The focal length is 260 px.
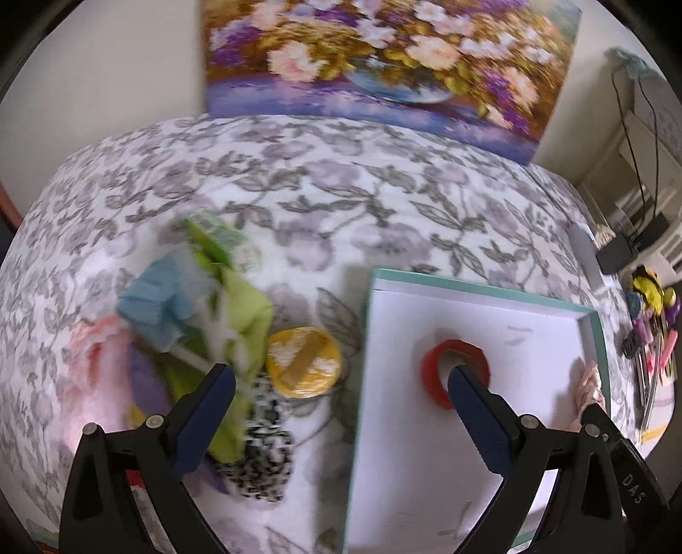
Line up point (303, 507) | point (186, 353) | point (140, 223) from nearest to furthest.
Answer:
point (186, 353) → point (303, 507) → point (140, 223)

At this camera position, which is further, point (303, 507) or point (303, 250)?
point (303, 250)

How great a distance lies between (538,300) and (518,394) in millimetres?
93

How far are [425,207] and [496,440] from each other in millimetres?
258

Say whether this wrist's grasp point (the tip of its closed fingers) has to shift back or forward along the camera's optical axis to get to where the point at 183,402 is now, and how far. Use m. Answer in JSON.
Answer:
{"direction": "back", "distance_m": 0.056}

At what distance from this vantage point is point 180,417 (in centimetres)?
6.7

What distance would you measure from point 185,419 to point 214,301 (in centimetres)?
7.6

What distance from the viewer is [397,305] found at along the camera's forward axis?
0.213 m

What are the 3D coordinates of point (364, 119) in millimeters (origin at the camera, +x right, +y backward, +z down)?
(40, -353, -278)

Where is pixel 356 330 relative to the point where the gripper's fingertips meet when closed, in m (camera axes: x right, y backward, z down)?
(0.013, -0.074, -0.005)

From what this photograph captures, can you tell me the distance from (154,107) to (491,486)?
2.550 feet

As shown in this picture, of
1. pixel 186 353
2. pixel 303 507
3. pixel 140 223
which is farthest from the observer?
pixel 140 223

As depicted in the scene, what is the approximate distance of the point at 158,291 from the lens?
117mm

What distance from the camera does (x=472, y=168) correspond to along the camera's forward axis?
1.077 ft

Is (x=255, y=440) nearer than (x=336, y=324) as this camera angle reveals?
Yes

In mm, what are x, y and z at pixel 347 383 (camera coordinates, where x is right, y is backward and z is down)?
(6, -186, 67)

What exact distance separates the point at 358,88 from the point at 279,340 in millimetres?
376

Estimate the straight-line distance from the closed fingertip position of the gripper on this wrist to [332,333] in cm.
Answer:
7.2

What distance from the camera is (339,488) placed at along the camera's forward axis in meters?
0.150

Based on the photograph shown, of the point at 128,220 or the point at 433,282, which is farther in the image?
the point at 128,220

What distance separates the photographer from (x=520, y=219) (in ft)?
0.952

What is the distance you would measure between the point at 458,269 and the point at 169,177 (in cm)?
37.0

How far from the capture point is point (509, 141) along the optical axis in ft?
1.107

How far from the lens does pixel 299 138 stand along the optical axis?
316mm

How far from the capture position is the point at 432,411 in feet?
0.582

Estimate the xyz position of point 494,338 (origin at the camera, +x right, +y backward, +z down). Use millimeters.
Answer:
(141, -208, 42)

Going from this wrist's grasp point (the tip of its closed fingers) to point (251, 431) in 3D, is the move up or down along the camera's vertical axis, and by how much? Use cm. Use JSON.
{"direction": "down", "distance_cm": 4.4}
